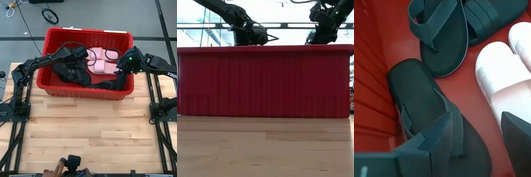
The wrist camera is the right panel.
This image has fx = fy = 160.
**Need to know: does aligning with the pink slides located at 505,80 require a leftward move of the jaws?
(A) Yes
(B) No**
(B) No

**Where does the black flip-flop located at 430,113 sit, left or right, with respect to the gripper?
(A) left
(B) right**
(A) left

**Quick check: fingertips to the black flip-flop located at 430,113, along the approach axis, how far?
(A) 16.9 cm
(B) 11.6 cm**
(A) 16.9 cm

